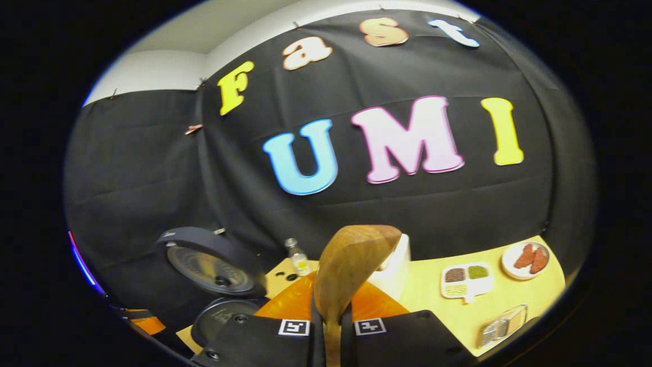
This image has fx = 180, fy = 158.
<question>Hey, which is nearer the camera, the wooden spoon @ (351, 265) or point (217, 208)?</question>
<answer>The wooden spoon @ (351, 265), I think.</answer>
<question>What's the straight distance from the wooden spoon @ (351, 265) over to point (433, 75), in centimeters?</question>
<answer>~80.9 centimeters</answer>
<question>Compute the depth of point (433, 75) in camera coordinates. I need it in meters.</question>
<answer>About 0.502 meters from the camera.</answer>
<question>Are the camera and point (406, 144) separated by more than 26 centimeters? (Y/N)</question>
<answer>Y</answer>
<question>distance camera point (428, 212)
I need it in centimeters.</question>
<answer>Maybe 60.4 centimeters.</answer>
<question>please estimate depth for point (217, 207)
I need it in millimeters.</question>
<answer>I'd say 934 millimeters.</answer>
